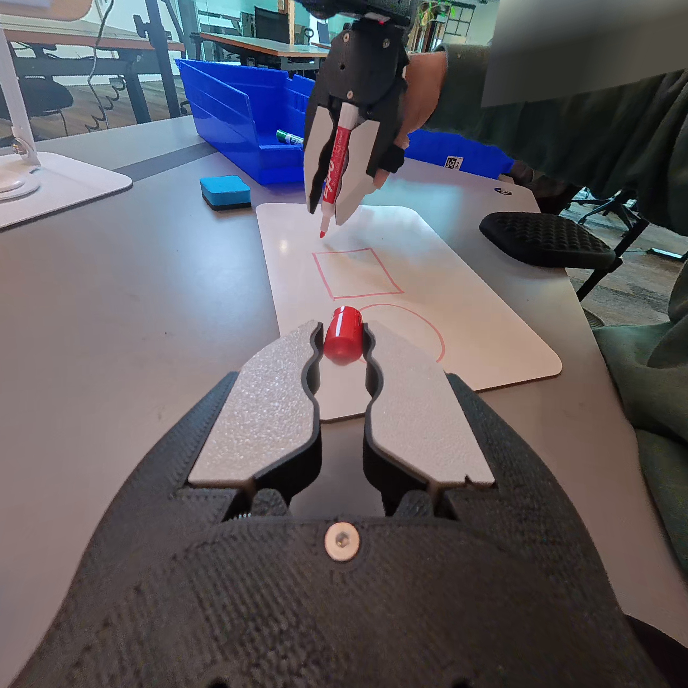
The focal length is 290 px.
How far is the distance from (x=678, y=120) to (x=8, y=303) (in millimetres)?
570

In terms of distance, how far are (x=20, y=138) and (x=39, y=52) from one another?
2238mm

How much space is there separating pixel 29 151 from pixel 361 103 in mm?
397

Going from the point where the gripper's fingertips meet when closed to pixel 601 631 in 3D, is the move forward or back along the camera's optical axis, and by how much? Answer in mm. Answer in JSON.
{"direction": "back", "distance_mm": 101}

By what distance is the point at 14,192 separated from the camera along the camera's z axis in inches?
11.74

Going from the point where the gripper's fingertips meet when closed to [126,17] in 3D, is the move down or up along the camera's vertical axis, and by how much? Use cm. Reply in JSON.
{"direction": "up", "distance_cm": 403.7}

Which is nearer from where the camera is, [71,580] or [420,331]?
[71,580]

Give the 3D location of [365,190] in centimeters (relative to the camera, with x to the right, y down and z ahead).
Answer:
(2.1, -14.8, 27.8)

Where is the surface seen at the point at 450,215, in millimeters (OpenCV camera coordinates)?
(165, -198, 446)

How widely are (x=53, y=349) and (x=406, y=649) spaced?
0.252 metres

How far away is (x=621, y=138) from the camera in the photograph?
0.287 metres

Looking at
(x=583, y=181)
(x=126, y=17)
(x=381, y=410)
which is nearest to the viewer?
(x=381, y=410)

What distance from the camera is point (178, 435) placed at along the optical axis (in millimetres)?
73

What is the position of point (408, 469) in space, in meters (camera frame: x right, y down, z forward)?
(0.015, 0.029, 0.066)

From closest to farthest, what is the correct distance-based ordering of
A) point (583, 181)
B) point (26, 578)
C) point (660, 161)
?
point (26, 578) → point (660, 161) → point (583, 181)

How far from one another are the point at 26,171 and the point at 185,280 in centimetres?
28.2

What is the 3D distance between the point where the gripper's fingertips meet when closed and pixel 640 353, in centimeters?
28.3

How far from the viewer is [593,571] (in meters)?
0.050

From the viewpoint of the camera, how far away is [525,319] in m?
0.286

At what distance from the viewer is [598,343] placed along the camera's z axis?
11.17 inches

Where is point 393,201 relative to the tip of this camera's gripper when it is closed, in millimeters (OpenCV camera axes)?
(78, -214, 307)

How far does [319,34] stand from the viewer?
14.402ft

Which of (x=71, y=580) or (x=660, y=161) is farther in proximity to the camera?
(x=660, y=161)

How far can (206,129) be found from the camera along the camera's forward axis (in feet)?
1.649

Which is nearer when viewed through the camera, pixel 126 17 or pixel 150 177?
pixel 150 177

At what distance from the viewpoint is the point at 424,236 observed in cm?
38.0

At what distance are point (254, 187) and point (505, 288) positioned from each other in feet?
1.189
